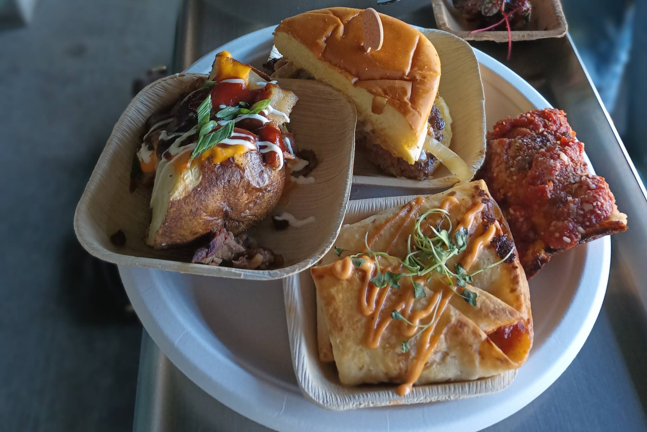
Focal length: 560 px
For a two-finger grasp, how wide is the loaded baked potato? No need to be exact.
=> 60 millimetres
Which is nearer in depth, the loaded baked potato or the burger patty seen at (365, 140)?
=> the loaded baked potato
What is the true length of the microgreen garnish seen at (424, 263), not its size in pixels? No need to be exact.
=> 67 millimetres
